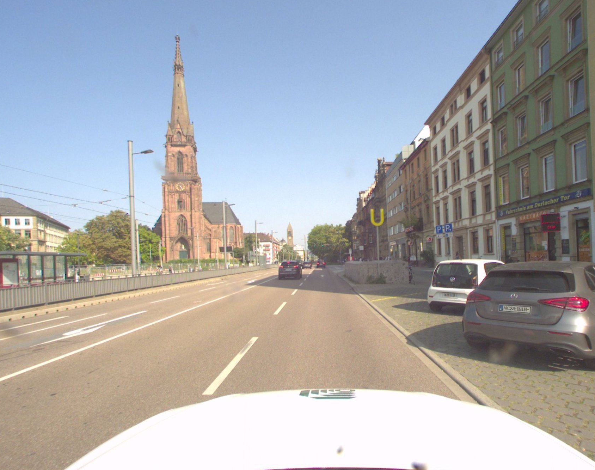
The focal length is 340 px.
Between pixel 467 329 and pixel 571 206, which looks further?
pixel 571 206

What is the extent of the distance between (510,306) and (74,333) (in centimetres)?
916

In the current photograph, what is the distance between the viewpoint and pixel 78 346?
6.55 meters

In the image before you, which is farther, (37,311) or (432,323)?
(37,311)

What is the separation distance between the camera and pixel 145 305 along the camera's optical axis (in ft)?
46.5

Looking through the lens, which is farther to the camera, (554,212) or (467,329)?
(554,212)

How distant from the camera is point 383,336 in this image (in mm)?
6445

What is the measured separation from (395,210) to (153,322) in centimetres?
5576

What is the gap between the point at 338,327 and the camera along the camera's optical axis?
7.53m

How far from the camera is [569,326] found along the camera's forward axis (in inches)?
155

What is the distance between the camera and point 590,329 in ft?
12.7

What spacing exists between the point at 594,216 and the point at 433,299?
13.0m

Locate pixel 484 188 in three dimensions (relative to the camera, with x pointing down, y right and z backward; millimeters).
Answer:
(-3742, 15266, -27025)

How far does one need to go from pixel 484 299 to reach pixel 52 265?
33266 mm

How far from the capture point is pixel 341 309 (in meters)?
10.4

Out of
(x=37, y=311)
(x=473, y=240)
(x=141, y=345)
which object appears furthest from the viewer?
(x=473, y=240)

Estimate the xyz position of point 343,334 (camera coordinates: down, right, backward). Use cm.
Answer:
(202, 97, -683)

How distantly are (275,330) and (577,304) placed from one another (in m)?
5.38

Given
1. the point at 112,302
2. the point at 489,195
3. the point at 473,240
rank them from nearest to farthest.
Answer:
the point at 112,302 < the point at 489,195 < the point at 473,240

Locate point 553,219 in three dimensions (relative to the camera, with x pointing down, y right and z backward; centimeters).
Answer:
(-82, 1400, -1772)

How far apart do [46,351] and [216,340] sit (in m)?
2.99

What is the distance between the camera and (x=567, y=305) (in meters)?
4.02

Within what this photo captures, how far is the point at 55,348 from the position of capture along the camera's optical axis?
6610mm
